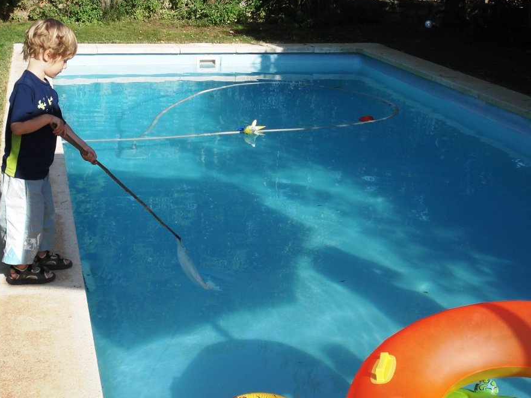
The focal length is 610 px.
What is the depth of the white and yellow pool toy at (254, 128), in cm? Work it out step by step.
Edge pixels: (255, 119), (244, 134)
True size ≈ 19.8 cm
Size in pixels = sqrt((255 - 244)^2 + (134 - 119)^2) = 19 px
Depth = focal length * true size / size in pixels = 610 * 19.8 / 19 = 635.7 cm
